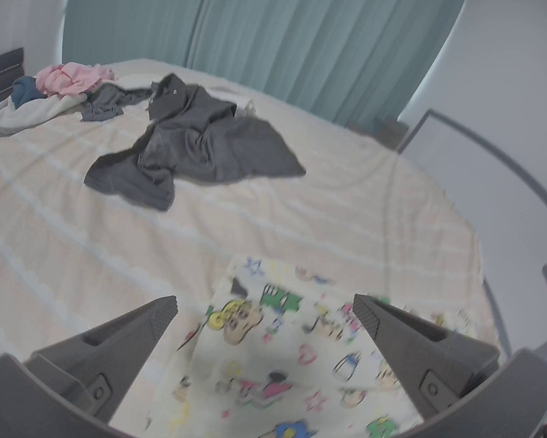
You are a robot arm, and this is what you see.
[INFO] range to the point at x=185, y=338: 15cm
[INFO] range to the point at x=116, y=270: 16cm
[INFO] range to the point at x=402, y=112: 125cm
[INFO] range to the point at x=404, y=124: 117cm
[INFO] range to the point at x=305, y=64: 108cm
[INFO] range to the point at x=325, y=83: 117cm
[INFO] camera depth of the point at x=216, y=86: 76cm
